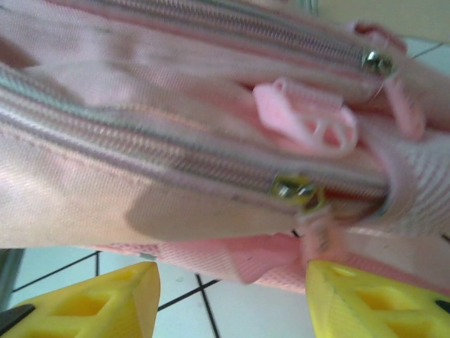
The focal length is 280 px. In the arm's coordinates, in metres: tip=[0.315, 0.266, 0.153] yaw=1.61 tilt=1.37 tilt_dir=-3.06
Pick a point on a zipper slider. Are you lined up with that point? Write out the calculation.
Zipper slider: pixel (295, 189)
Going straight down, the gripper lands: below the image
Gap right in the image ~ 0.026 m
Gap up in the image ~ 0.014 m
Image right, in the arm's axes = (cos(yaw), sin(yaw)) = (cos(1.61), sin(1.61)) = (-0.039, 0.999)
Image up, in the arm's axes = (-sin(yaw), cos(yaw)) = (-0.999, -0.039)
Move = gap right * image right + gap up * image up = 0.026 * (-0.039, 0.999) + 0.014 * (-0.999, -0.039) = (-0.015, 0.025) m
Target = tip + move = (0.315, 0.266) + (-0.015, 0.025) = (0.300, 0.291) m
Distance to move = sqrt((-0.015)**2 + 0.025**2) = 0.029 m
Lined up (within 0.02 m)? 0.029 >= 0.02, so no
